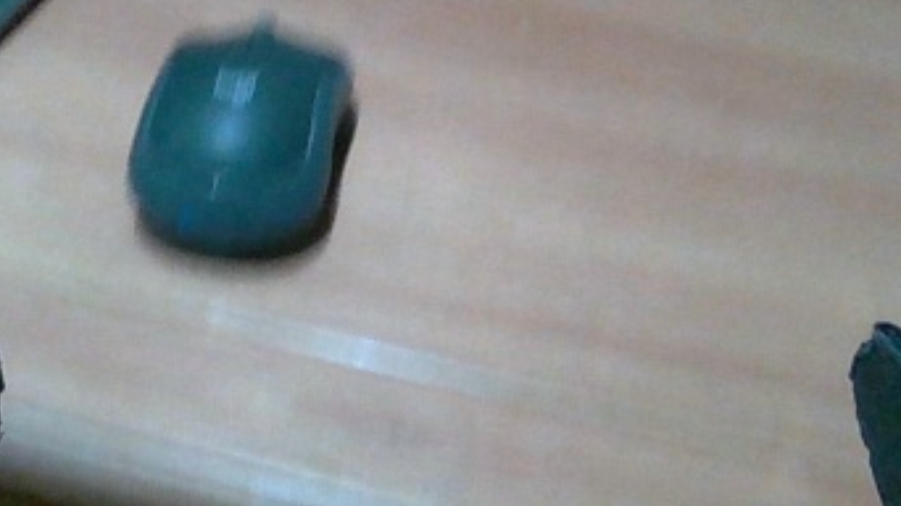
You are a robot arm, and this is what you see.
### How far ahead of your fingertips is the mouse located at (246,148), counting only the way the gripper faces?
17.4 centimeters

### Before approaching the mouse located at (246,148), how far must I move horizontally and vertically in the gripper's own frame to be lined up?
left: 3.3 centimeters / down: 8.0 centimeters

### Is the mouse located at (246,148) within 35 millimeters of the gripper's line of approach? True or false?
false

